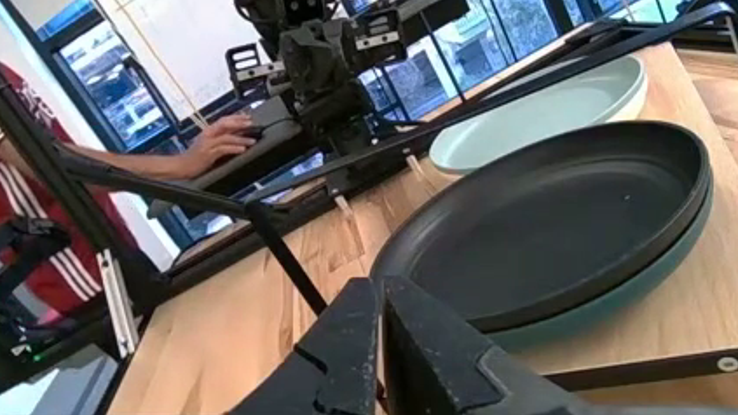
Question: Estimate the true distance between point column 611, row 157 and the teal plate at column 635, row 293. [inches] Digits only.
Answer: 5

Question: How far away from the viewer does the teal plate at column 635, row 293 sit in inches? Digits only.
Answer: 10

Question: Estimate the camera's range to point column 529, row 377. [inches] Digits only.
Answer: 3

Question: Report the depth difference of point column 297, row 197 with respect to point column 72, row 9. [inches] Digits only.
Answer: -101

